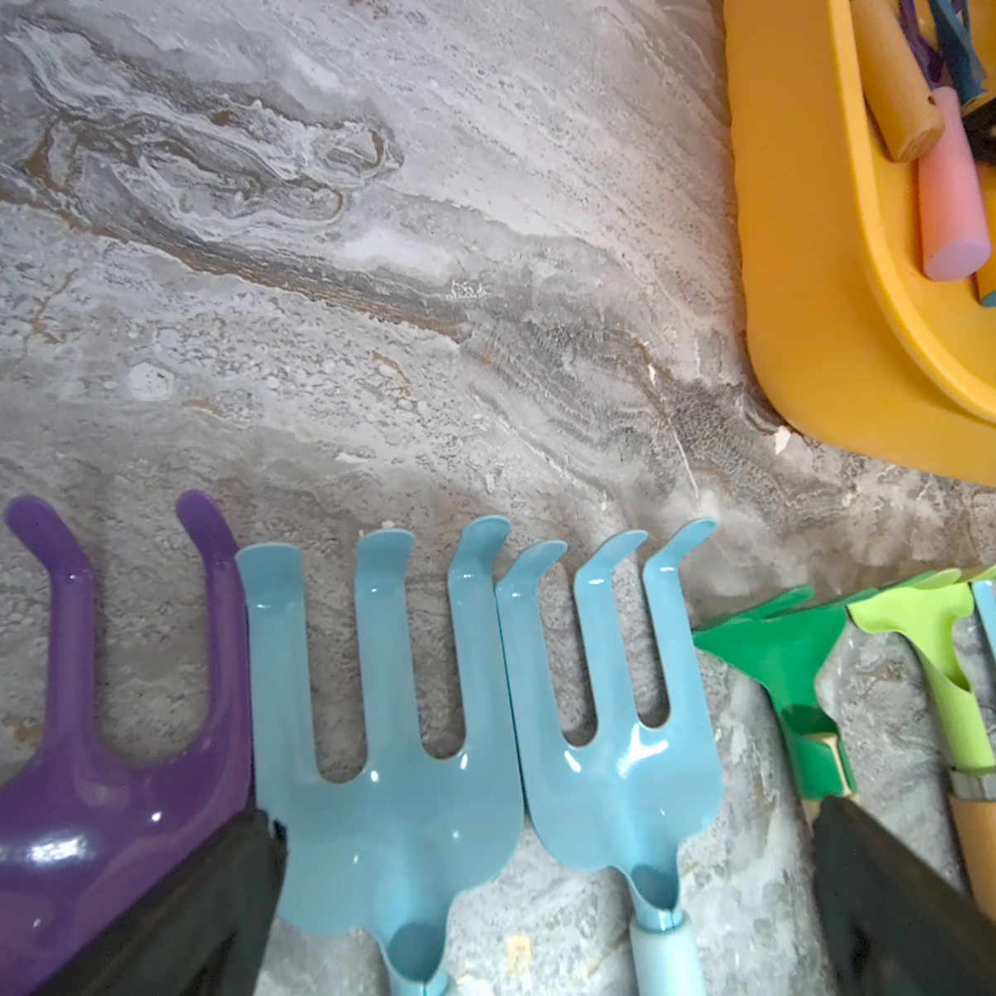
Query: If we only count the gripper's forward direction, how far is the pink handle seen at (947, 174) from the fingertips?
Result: The pink handle seen at (947, 174) is 23.7 centimetres ahead.
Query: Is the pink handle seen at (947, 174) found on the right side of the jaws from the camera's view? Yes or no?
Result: Yes
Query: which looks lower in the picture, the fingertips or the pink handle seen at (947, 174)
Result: In the picture, the fingertips appear lower than the pink handle seen at (947, 174).
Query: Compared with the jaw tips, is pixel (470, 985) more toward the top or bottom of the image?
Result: Pixel (470, 985) is nearer the bottom of the image than the jaw tips.
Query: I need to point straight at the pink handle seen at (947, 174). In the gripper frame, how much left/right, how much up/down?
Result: To line the gripper up with the pink handle seen at (947, 174) in its own frame, it should move 19.0 centimetres to the right and 10.1 centimetres up.
